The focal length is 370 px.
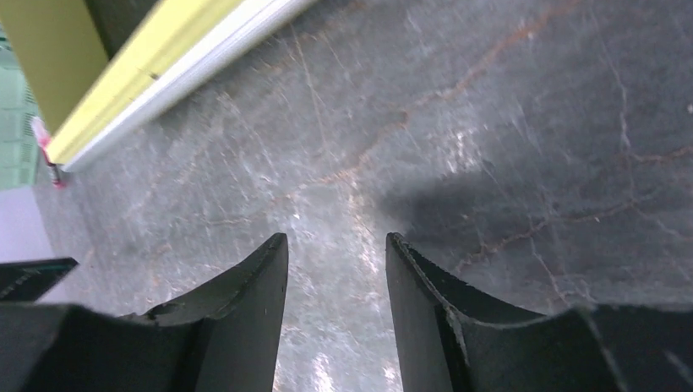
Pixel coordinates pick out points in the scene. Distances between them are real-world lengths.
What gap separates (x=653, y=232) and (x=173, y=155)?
27.3 cm

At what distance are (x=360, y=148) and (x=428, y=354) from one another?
3.90 inches

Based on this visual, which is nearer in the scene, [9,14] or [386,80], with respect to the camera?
[386,80]

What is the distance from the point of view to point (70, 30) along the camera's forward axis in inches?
9.75

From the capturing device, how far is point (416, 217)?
148 mm

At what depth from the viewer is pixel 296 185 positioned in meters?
0.189

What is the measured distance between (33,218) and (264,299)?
843 millimetres

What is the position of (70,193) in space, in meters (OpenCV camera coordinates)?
(-0.373, -0.004, 0.484)

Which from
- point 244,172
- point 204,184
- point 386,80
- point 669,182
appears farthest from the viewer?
point 204,184

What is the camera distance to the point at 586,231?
11.1 centimetres

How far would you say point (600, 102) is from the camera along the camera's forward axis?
0.102 meters

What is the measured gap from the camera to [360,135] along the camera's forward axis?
0.156 meters

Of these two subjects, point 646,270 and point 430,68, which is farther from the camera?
point 430,68

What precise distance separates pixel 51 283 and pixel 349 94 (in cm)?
38.5

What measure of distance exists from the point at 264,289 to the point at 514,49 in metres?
0.102

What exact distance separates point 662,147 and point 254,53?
169mm

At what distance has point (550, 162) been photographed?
0.113 meters

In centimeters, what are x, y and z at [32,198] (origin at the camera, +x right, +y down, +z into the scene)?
(-61.0, 0.6, 69.3)

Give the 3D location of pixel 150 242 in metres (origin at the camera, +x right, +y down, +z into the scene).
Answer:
(-0.184, 0.043, 0.337)

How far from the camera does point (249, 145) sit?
0.207 metres

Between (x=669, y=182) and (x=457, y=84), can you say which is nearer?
(x=669, y=182)

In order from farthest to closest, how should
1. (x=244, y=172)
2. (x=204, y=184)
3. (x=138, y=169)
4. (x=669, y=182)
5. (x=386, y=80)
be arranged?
1. (x=138, y=169)
2. (x=204, y=184)
3. (x=244, y=172)
4. (x=386, y=80)
5. (x=669, y=182)

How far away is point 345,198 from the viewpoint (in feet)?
0.556
